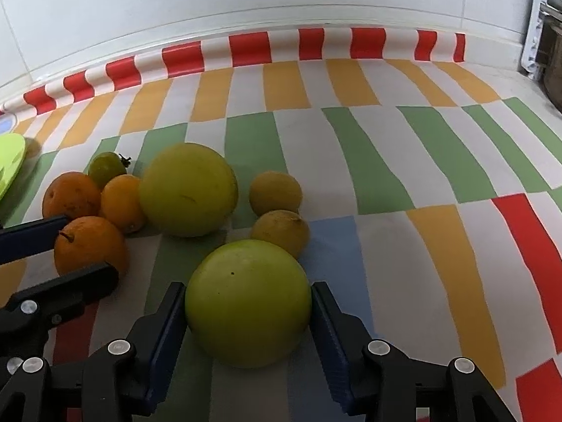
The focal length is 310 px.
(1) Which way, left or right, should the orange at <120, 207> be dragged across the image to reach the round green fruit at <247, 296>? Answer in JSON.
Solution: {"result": "right"}
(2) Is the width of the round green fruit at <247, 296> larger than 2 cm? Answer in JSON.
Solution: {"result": true}
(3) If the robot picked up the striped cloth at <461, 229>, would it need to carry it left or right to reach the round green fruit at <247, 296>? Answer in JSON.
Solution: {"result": "left"}
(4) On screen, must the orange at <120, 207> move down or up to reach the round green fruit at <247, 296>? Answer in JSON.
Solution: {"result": "down"}
